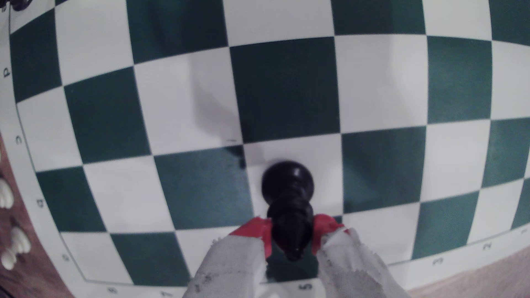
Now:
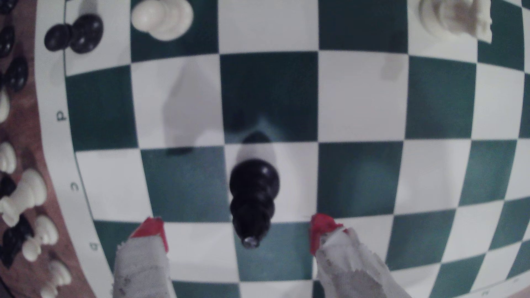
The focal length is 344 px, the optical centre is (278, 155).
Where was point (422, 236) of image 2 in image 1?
[387, 161]
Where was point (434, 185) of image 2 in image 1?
[388, 93]
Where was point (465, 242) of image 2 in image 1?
[448, 172]
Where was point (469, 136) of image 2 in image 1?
[423, 32]
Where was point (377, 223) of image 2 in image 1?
[321, 144]
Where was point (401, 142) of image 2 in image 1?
[331, 39]
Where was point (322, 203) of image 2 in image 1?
[246, 120]
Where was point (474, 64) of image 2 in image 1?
out of view
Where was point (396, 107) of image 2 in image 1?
out of view
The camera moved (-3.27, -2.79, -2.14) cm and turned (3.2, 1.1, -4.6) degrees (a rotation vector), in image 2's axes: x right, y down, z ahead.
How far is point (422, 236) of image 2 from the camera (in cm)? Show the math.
Match in image 1: (387, 161)
Lens distortion: too large to triangulate
Depth ≈ 15.7 cm
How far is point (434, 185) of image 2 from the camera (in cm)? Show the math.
Match in image 1: (388, 93)
Lens distortion: too large to triangulate
Depth ≈ 14.6 cm
